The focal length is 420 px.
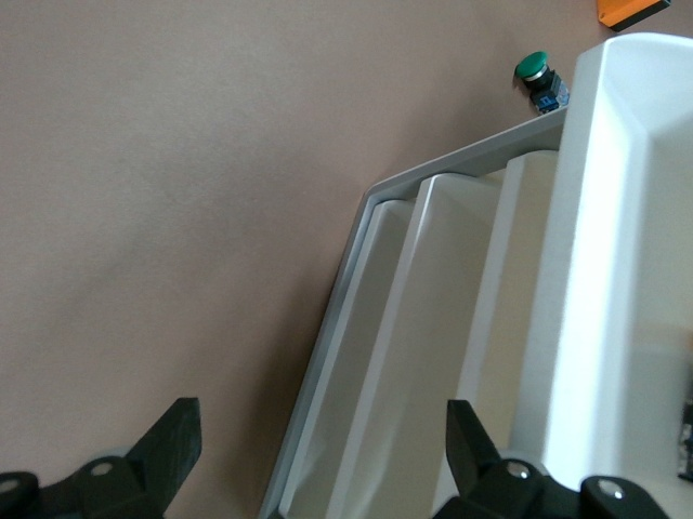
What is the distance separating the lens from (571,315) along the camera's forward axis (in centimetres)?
14.1

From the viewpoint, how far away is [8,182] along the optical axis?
0.234 metres

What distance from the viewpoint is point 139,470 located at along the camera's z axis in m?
0.113

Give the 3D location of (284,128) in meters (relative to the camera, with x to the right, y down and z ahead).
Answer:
(-0.053, -0.109, 0.336)

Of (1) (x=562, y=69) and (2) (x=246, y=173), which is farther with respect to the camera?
(1) (x=562, y=69)

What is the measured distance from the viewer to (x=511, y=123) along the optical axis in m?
0.514

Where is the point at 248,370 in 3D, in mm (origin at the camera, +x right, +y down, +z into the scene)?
(-73, 77, 302)

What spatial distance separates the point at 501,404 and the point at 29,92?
0.316m

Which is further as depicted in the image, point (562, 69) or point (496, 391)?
point (562, 69)

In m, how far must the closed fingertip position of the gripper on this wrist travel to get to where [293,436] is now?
0.158

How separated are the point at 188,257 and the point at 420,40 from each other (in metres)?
0.330

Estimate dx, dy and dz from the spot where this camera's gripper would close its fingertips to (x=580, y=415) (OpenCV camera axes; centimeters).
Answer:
(8.9, -1.0, -2.2)

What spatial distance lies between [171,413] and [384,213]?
0.817 feet

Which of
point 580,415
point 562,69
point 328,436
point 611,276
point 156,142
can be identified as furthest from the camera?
point 562,69

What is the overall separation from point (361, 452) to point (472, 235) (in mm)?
172

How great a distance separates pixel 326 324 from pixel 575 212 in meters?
0.217

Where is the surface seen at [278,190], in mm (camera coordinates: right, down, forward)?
(-56, -57, 328)

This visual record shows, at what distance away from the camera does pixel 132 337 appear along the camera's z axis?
10.31 inches

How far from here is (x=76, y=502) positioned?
96 millimetres

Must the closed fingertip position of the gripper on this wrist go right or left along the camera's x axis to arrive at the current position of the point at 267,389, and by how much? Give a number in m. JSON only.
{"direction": "left", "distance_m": 0.050}

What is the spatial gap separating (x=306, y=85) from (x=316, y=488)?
0.313m

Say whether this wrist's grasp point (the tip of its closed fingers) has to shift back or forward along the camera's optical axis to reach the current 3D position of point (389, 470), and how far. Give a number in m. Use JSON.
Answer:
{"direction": "forward", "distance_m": 0.088}

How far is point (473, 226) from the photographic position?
316 mm

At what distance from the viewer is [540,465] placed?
0.118 m

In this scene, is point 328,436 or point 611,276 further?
point 328,436

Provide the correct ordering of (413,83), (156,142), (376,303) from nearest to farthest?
1. (156,142)
2. (376,303)
3. (413,83)

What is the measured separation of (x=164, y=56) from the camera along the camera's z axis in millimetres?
288
